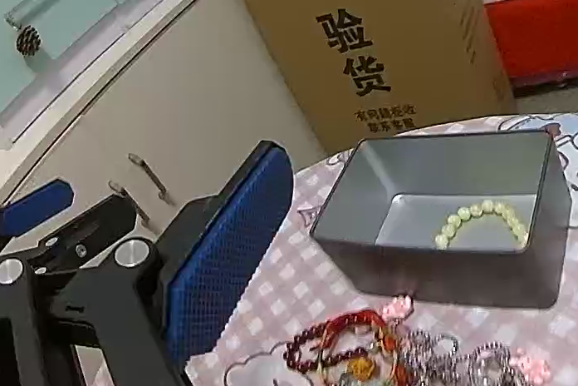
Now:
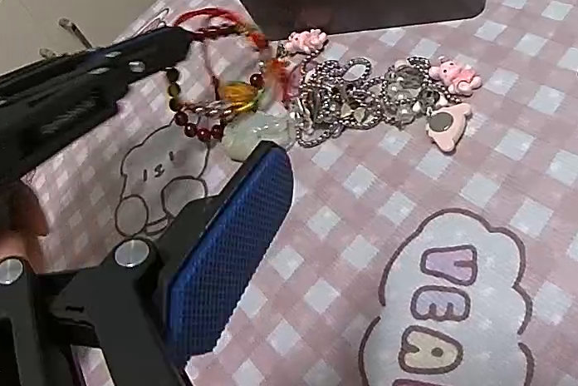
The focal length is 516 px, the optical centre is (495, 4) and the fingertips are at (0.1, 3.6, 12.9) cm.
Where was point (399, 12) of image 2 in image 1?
[483, 296]
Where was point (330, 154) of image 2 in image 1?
out of view
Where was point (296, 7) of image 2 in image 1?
[390, 271]
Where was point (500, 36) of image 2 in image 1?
[569, 332]
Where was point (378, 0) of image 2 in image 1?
[464, 281]
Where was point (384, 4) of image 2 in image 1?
[470, 286]
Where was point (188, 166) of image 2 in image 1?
out of view
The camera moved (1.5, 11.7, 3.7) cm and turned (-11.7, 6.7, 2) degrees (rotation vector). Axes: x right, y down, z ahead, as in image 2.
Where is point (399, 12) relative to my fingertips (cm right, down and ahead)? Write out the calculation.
In image 1: (483, 296)
Lens distortion: too large to triangulate
Estimated depth ≈ 26.9 cm
Right of the camera = (x - centre x) · depth / focal length = (399 - 495) · 26.9 / 516 = -5.0 cm
Down from the camera = (y - centre y) · depth / focal length = (12 - 4) · 26.9 / 516 = 0.4 cm
From the fingertips = (right, down, depth) - fingertips = (-5.0, 0.4, 26.9) - (0.1, 3.6, 12.9) = (-5.1, -3.2, 14.0) cm
Between the fingers? no
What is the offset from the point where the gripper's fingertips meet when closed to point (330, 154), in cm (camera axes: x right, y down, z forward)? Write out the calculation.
In image 1: out of view, so can't triangulate
Estimated depth ≈ 22.0 cm
Right of the camera ≈ -7.6 cm
Down from the camera ≈ 6.9 cm
From the fingertips = (right, down, depth) - fingertips = (-7.6, 6.9, 22.0) - (0.1, 3.6, 12.9) = (-7.7, 3.3, 9.1) cm
Between the fingers? no
